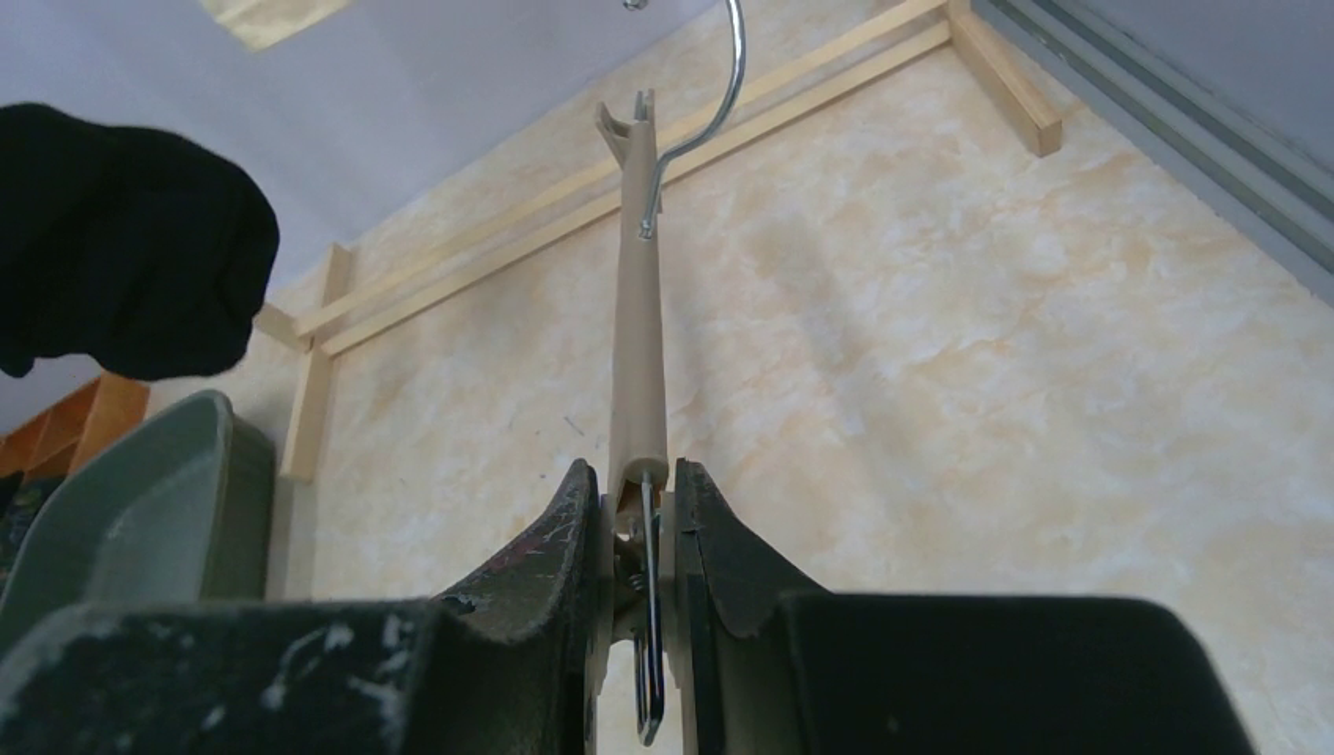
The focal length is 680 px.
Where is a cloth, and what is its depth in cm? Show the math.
Location: (136, 219)
Endpoints: (139, 128), (139, 378)
Span in the image = 378 - 128 = 250 px
Physical span ~ 12.1 cm
Depth = focal length * physical span / span in the image = 680 * 12.1 / 250 = 32.9 cm
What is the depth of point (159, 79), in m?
0.580
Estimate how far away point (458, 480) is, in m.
0.486
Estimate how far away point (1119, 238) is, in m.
0.353
